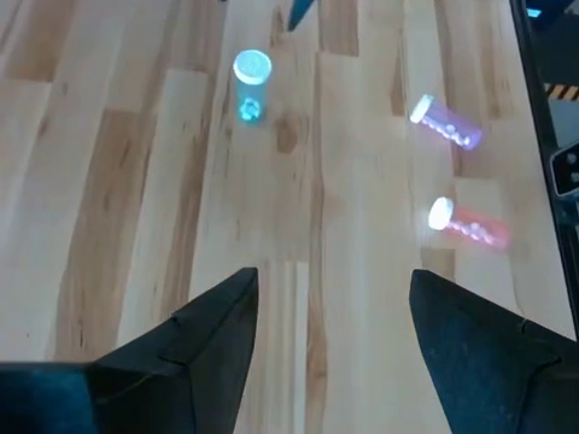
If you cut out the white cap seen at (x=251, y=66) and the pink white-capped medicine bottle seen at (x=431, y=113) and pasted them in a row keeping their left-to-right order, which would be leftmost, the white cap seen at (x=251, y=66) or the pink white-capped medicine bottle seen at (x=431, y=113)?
the white cap
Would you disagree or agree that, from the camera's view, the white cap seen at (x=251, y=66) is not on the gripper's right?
agree
